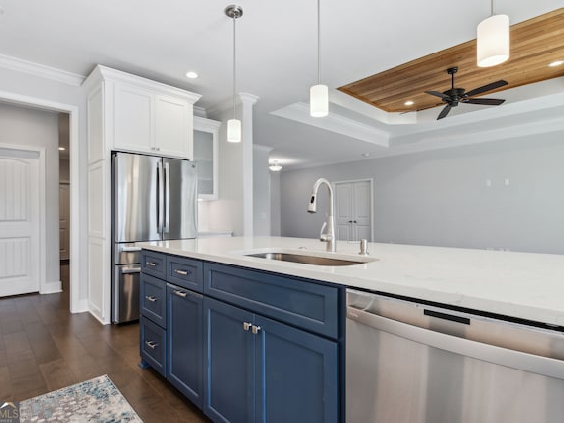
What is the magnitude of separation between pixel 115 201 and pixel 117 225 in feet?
0.78

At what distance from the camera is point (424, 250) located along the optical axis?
1.72 meters

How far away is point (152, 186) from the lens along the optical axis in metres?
3.31

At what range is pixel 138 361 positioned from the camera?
2327 mm

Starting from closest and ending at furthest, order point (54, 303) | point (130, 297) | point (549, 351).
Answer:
point (549, 351) < point (130, 297) < point (54, 303)

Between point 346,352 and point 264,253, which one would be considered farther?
point 264,253

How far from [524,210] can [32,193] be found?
7.94m

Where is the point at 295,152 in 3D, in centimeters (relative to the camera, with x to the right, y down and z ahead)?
(32, -140, 749)

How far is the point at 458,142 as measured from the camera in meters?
6.62

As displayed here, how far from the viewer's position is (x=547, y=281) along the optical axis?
37.3 inches

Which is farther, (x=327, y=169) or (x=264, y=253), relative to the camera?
(x=327, y=169)

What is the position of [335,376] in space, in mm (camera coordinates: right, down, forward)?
(174, 541, 1044)

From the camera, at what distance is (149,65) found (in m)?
3.24

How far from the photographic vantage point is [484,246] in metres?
6.29

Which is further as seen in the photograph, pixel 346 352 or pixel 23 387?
pixel 23 387

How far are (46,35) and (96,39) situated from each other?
1.32 ft

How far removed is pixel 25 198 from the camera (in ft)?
13.9

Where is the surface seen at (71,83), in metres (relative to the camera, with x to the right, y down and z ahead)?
(-2.33, -1.42, 3.46)

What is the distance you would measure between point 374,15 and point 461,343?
2498 millimetres

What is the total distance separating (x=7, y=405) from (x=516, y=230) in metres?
7.17

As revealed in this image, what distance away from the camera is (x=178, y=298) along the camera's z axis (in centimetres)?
181

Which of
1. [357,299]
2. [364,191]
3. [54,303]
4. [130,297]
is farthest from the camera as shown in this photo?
[364,191]

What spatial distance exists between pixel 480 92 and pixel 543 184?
3191 millimetres
